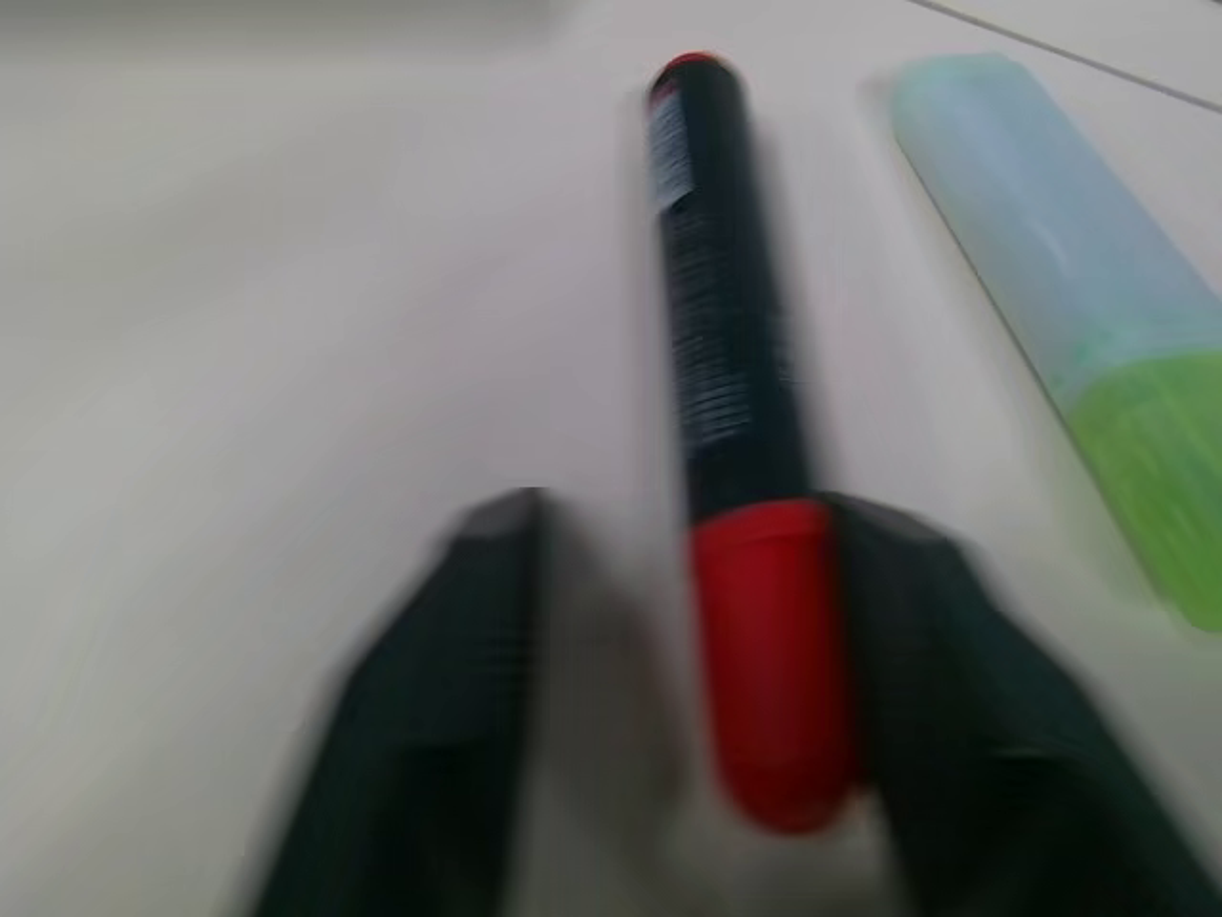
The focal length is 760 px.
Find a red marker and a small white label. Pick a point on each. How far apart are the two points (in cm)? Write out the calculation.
Red marker: at (760, 539), depth ~ 8.5 cm
Small white label: at (669, 132), depth ~ 11.6 cm
Difference in the image plane ~ 6.0 cm
Depth difference = 11.6 - 8.5 = 3.1 cm
Total distance = sqrt(difference in the image plane**2 + depth difference**2) = sqrt(6.0**2 + 3.1**2) = 6.8 cm
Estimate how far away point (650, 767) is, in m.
0.089
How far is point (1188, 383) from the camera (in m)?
0.102
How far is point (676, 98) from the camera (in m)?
0.118
